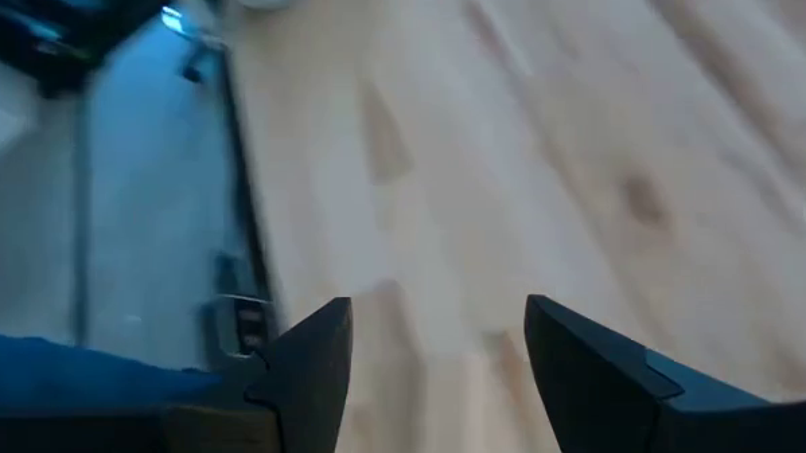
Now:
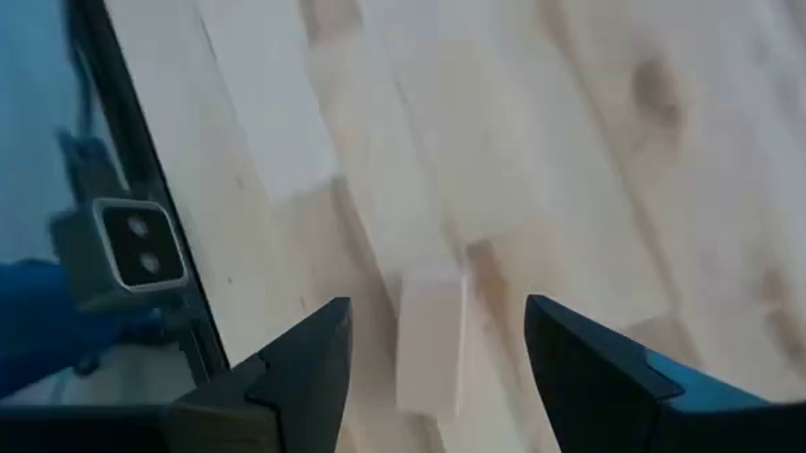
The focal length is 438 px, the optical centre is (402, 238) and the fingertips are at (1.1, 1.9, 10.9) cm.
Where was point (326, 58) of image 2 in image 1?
[385, 193]
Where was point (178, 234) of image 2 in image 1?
[270, 316]
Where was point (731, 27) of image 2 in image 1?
[702, 142]
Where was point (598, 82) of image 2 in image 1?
[591, 197]
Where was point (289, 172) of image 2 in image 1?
[359, 277]
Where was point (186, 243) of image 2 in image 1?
[275, 323]
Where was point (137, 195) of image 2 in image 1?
[257, 295]
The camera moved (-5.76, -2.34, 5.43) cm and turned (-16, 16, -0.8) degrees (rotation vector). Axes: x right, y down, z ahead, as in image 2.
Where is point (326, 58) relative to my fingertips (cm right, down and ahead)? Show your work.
Match in image 1: (385, 193)
Lens distortion: small
With the camera's turn undone = (385, 193) rotated by (16, -16, 0.8) degrees = (252, 54)
Parallax in x = 252 − 326 = -74 px
Pixels from centre = 252 − 402 = -150 px
Depth = (focal length × move right − pixels from centre × move ahead) / parallax = (438 × (-5.76) − (-150) × 5.43) / (-74) = (-2522.88 − (-814.5)) / (-74) = -1708.38 / (-74) = 23.1 cm
Right of the camera = (x − centre x) × depth / focal length = (326 − 402) × 23.1 / 438 = -4.0 cm
Down from the camera = (y − centre y) × depth / focal length = (58 − 238) × 23.1 / 438 = -9.5 cm
Offset = (right, down, depth) − fingertips = (-4.0, -9.5, 23.1) − (1.1, 1.9, 10.9) = (-5.1, -11.4, 12.2) cm
Between the fingers? no
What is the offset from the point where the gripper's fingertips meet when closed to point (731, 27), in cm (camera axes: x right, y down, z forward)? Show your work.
Match in image 1: (702, 142)
Lens distortion: small
With the camera's turn undone = (702, 142) rotated by (16, -16, 0.8) degrees = (569, 29)
Parallax in x = 569 − 731 = -162 px
Pixels from centre = 569 − 402 = 167 px
Depth = (focal length × move right − pixels from centre × move ahead) / parallax = (438 × (-5.76) − 167 × 5.43) / (-162) = (-2522.88 − 906.81) / (-162) = -3429.69 / (-162) = 21.2 cm
Right of the camera ≈ 16.2 cm
Down from the camera ≈ -10.4 cm
Offset = (right, down, depth) − fingertips = (16.2, -10.4, 21.2) − (1.1, 1.9, 10.9) = (15.1, -12.3, 10.3) cm
Between the fingers? no
